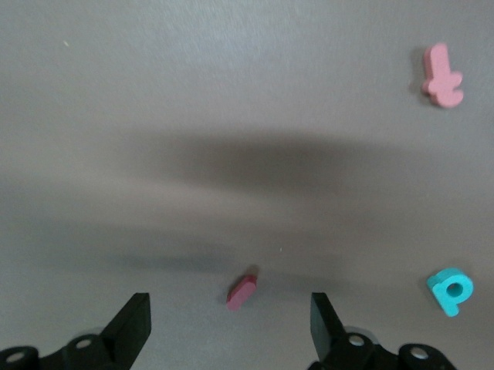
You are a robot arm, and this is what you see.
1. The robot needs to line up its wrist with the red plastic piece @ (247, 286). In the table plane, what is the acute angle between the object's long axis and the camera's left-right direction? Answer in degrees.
54
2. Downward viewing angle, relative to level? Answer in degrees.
72
